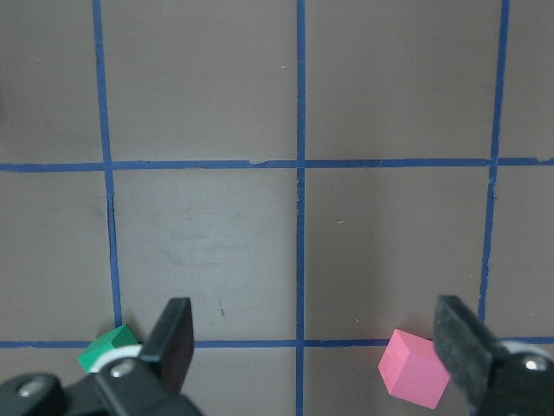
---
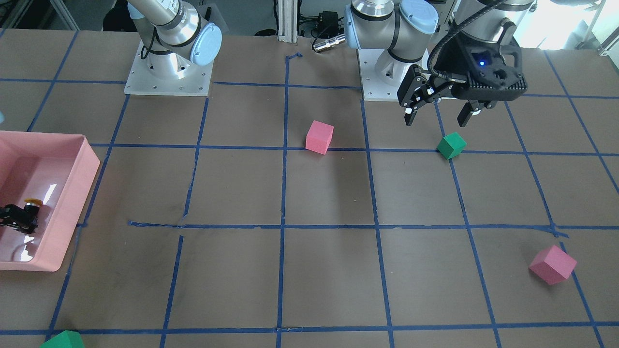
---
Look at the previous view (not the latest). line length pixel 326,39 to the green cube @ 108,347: 0.448m
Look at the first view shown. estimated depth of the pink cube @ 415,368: 0.471m
